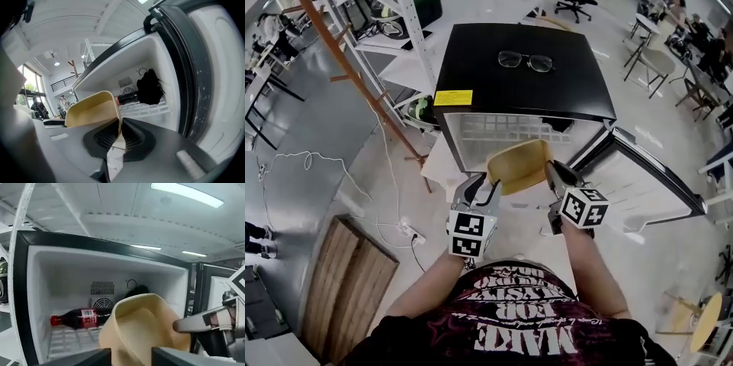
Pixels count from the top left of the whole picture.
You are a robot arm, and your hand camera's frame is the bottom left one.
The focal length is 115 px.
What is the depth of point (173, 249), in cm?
440.7
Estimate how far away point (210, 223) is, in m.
2.42
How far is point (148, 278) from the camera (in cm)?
46.0
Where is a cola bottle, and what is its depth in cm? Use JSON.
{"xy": [79, 318], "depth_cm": 30.2}
